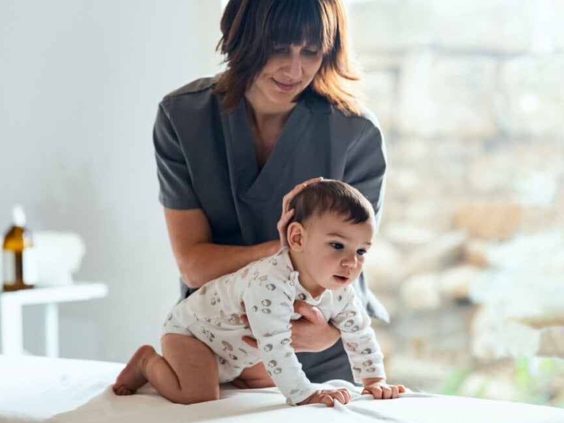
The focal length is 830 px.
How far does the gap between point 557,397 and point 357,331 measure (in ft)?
5.09

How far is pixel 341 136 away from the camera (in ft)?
6.07

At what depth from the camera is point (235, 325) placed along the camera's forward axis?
5.44ft

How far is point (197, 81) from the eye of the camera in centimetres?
196

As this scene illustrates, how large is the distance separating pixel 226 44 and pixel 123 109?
5.74ft

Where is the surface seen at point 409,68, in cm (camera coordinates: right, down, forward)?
(48, -54, 315)

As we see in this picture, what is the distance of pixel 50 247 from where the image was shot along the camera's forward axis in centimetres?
347

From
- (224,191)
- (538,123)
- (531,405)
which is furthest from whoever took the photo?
(538,123)

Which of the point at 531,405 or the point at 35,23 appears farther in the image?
the point at 35,23

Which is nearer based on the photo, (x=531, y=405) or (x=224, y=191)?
(x=531, y=405)

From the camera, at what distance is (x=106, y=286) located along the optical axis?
3.50 meters

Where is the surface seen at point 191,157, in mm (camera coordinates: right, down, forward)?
(-203, -121, 1866)

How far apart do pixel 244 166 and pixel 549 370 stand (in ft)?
5.34

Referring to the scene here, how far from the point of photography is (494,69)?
3041 millimetres

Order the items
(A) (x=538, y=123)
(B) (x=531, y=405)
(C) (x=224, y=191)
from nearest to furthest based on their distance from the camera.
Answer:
1. (B) (x=531, y=405)
2. (C) (x=224, y=191)
3. (A) (x=538, y=123)

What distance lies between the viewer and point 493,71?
120 inches

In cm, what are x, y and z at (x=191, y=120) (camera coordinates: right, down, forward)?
(-20, -21, 188)

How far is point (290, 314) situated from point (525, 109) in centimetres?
177

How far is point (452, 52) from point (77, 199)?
5.38 ft

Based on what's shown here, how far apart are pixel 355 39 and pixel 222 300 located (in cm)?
184

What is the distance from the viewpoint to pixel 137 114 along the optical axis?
11.3 feet

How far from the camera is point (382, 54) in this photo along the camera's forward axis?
3.18 meters

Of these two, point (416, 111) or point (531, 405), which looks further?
point (416, 111)
